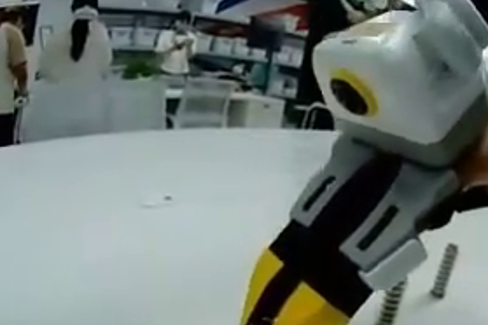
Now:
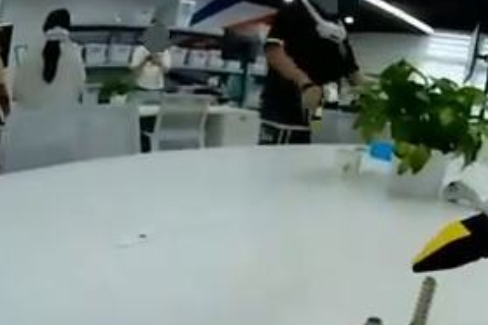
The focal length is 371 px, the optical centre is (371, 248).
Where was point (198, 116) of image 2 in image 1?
[221, 101]
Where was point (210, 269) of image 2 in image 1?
[234, 230]
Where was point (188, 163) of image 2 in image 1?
[212, 138]
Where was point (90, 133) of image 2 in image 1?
[115, 108]
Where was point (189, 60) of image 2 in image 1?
[214, 47]
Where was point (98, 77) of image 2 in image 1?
[123, 60]
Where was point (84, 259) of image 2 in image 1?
[108, 216]
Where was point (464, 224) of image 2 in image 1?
moved
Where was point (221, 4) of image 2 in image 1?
out of view
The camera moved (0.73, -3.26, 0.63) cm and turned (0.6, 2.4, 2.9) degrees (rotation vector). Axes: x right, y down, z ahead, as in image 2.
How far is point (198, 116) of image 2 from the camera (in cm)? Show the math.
Match in image 1: (221, 101)
Lens distortion: too large to triangulate
Depth by eye ≈ 269.7 cm
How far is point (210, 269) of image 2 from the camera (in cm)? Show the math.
Match in image 1: (234, 230)
Lens distortion: too large to triangulate
Depth by eye ≈ 40.5 cm
